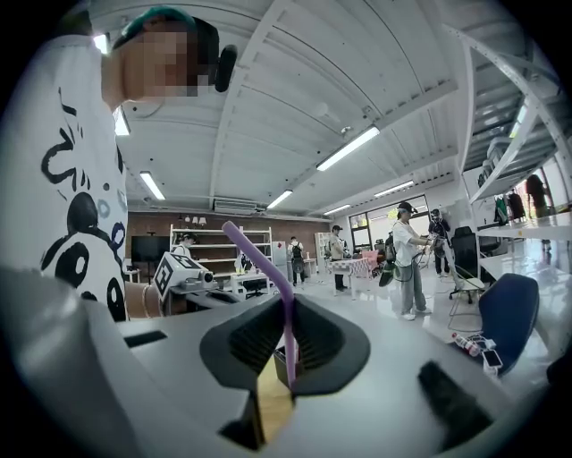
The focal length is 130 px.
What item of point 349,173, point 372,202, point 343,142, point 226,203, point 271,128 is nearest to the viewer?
point 271,128

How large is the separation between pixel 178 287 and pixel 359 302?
308.6cm

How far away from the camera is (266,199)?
458.8 centimetres

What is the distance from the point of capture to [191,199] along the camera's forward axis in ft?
12.024

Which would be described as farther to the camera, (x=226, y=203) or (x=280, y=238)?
(x=280, y=238)

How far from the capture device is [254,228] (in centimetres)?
504.9

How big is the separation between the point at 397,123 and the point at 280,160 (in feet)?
7.324

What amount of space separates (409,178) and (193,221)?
6947 millimetres

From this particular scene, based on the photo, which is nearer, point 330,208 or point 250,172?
point 250,172

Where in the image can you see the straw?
[268, 269]

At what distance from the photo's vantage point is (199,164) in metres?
2.363

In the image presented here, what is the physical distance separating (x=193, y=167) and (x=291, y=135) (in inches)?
84.33

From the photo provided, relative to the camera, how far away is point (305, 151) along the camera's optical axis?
246.0 centimetres

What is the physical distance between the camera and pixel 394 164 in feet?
9.052

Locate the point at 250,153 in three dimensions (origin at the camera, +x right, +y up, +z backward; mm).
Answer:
(-723, 1455, -2360)

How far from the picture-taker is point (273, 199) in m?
4.715

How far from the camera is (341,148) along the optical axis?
73.78 inches

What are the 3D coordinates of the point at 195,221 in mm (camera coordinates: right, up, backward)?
(-2794, 227, -3601)
